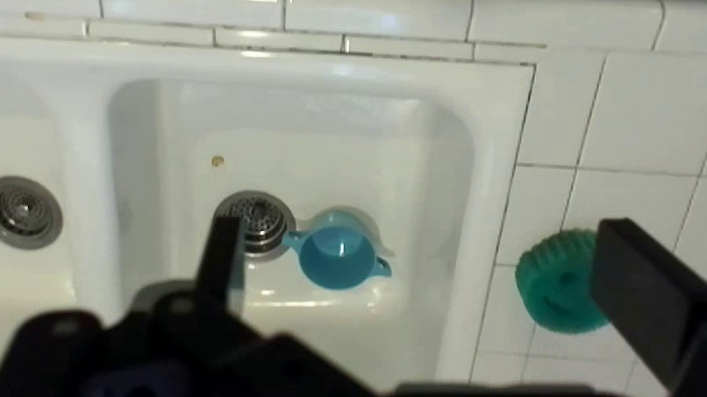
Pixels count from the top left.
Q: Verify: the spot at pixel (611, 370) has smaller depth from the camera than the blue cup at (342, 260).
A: Yes
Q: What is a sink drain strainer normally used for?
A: It lets water drain away while catching food scraps.
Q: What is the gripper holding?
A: Nothing
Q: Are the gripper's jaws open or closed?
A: Open
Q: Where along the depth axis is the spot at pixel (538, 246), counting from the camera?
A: That's 25.7 in.
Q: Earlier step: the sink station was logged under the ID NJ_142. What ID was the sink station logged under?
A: NJ_142
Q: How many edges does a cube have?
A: Twelve
